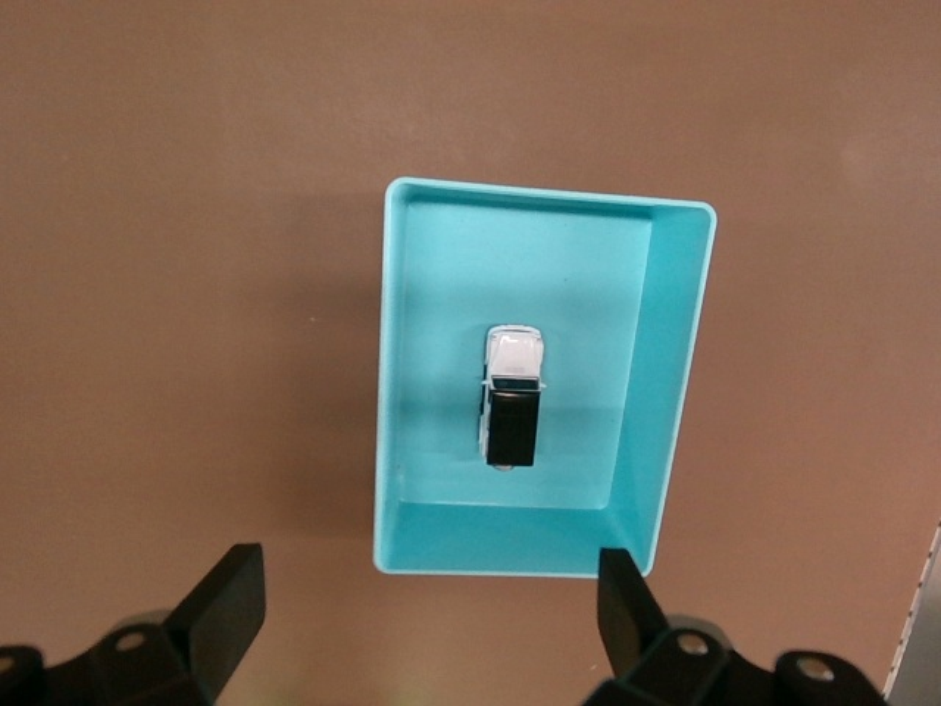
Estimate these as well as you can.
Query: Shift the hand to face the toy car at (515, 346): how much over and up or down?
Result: About 5.0 cm to the right and 2.9 cm up.
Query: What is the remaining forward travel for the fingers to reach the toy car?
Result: Roughly 33.7 cm.
